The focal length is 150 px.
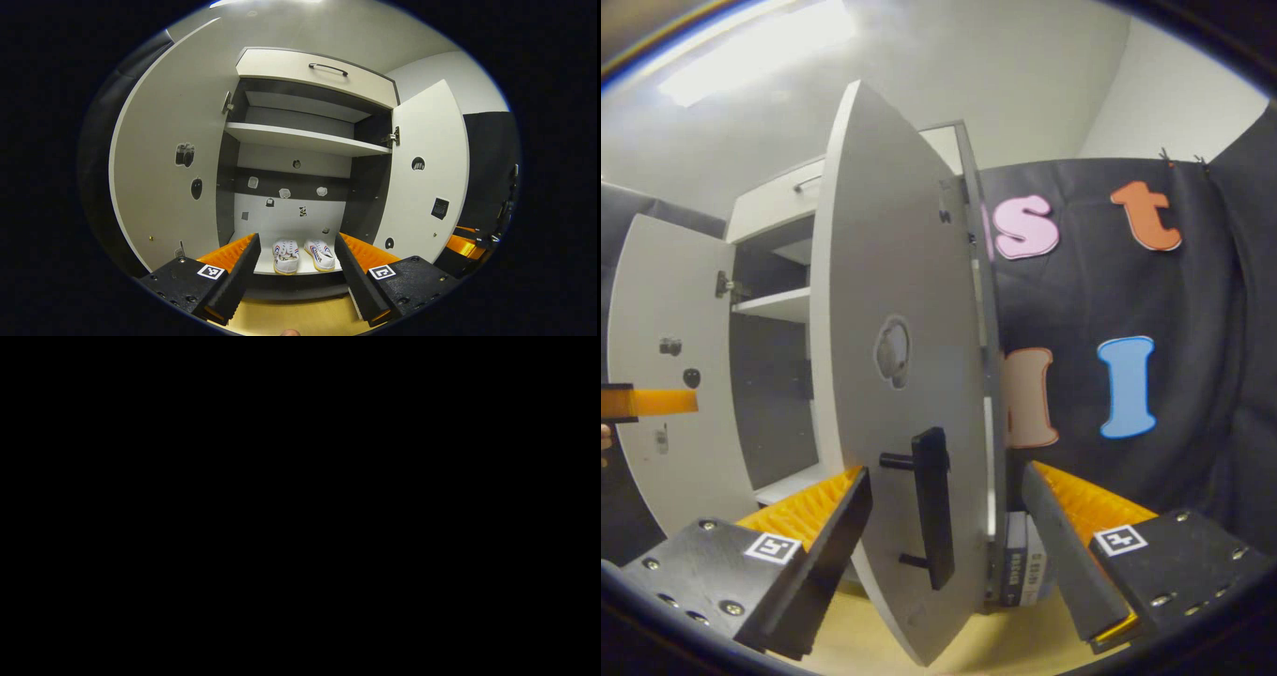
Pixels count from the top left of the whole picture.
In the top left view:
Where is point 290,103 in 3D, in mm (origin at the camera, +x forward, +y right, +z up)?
(484, -30, 268)

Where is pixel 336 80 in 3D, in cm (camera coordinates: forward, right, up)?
(33.1, 10.1, 27.8)

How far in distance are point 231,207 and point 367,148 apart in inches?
20.39

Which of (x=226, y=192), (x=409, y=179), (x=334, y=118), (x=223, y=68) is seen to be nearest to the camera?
(x=223, y=68)

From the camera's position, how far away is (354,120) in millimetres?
582

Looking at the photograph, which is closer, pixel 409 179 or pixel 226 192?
pixel 409 179

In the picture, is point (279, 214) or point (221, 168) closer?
point (221, 168)

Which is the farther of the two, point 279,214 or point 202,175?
point 279,214

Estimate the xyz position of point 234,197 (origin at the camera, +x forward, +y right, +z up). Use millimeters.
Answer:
(542, -257, -126)

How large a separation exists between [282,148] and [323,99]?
10.71 inches

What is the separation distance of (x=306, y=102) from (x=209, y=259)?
52.2cm

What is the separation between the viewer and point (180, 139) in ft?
0.465

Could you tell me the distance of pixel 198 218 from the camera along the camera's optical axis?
20.6cm

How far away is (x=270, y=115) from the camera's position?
0.567 m

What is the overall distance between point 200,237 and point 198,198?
0.082m

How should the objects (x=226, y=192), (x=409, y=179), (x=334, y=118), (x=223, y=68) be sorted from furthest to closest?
(x=334, y=118), (x=226, y=192), (x=409, y=179), (x=223, y=68)

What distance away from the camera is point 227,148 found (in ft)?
1.293

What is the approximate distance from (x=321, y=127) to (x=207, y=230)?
57.7 centimetres

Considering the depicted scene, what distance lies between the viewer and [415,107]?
28.1 centimetres

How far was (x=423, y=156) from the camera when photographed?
26.4 centimetres

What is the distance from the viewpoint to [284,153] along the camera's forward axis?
0.588m

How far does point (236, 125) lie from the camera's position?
0.321 metres

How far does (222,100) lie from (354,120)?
1.755 ft
